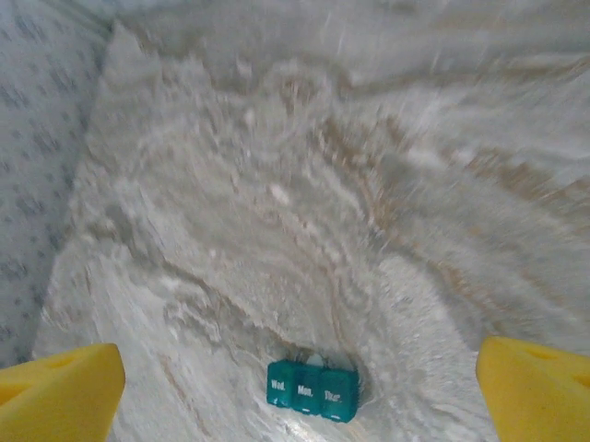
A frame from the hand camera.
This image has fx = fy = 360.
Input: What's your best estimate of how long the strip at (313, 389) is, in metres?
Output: 0.088 metres.
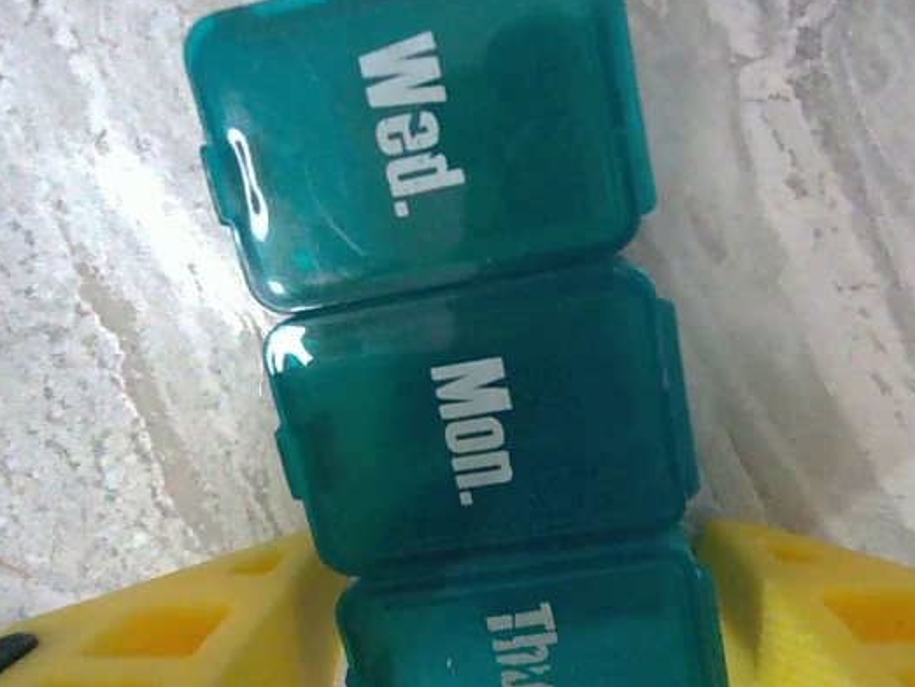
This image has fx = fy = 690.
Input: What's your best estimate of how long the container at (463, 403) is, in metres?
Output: 0.045 metres.
